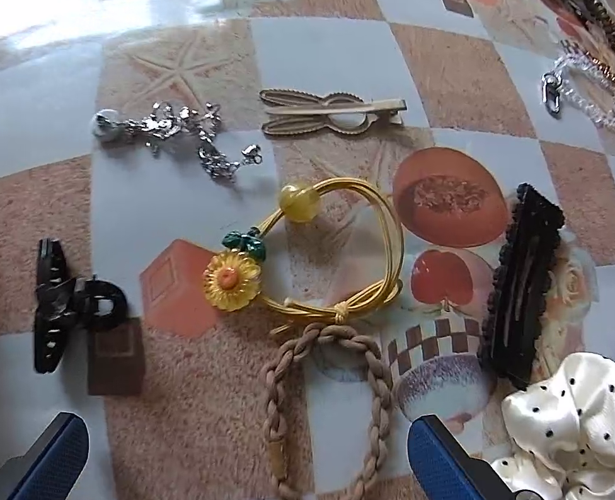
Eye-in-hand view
Operator: How far is the bronze clip @ x=331, y=112 away from the black snap clip @ x=520, y=285? Roughly is fine.
Robot: 97 mm
Operator: The black snap clip @ x=520, y=285 and the surface at x=415, y=55: which of them is farther from the lens?
Robot: the surface at x=415, y=55
Operator: between the surface at x=421, y=38 and the surface at x=138, y=72 which is further from camera
Robot: the surface at x=421, y=38
Operator: Compute the norm of the vector from the surface at x=255, y=40 to the surface at x=415, y=55. Roughly is fine.
Robot: 73 mm
Operator: Say the depth of the bronze clip @ x=331, y=112. Roughly is fine.
Robot: 143 mm
Operator: please estimate depth for the surface at x=255, y=40
Roughly is fine.
Robot: 150 mm
Operator: What depth does the camera see the surface at x=448, y=273 at? Roughly is fine.
Robot: 137 mm
Operator: Work out how far the surface at x=462, y=461 is from the camera's viewpoint. Roughly is fine.
Robot: 81 mm
